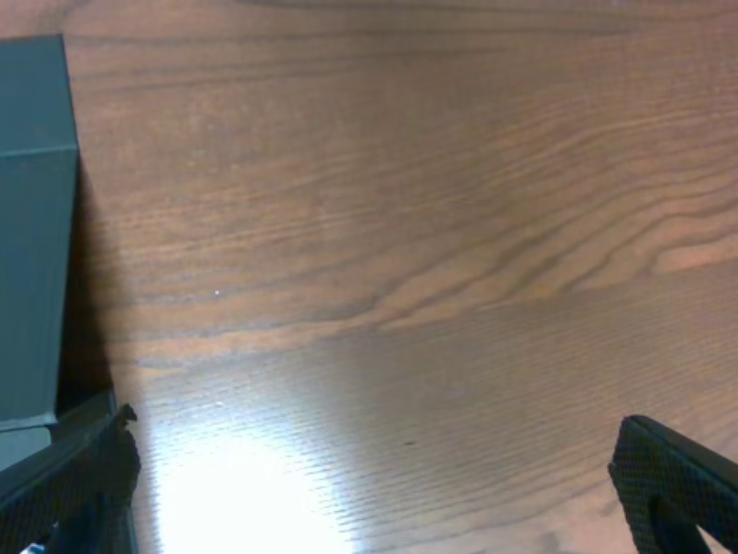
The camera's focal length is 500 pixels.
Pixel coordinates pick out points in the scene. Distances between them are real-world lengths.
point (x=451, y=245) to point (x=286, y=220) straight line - 12.3 centimetres
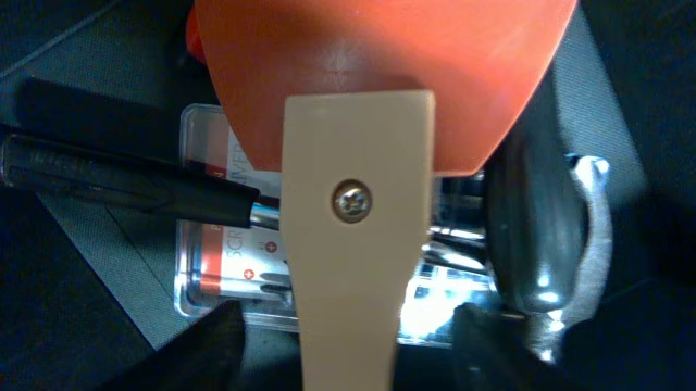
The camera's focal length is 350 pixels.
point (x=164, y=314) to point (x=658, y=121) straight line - 17.9 centimetres
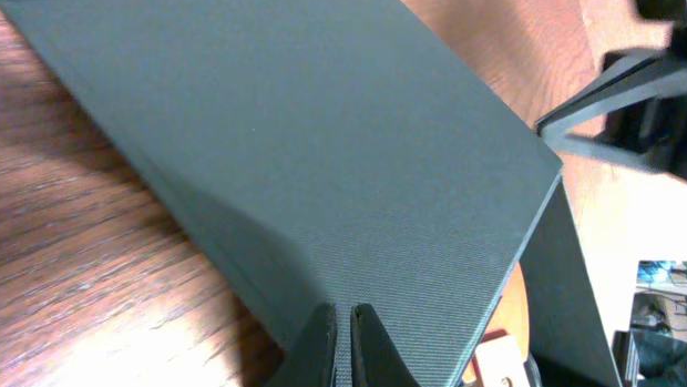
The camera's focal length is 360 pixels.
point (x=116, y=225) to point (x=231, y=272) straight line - 5.4 centimetres
